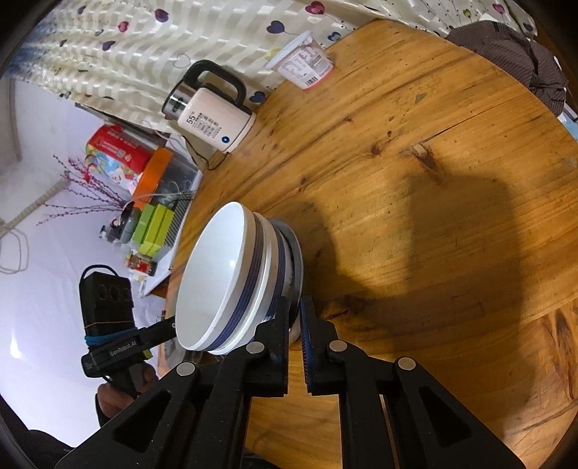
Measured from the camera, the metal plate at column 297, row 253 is 14.9 centimetres away.
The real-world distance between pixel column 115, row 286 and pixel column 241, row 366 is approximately 24.4 centimetres.
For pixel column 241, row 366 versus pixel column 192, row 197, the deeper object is pixel column 192, row 197.
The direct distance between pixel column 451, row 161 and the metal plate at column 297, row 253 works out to 12.9 centimetres.
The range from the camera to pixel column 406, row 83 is 16.6 centimetres.
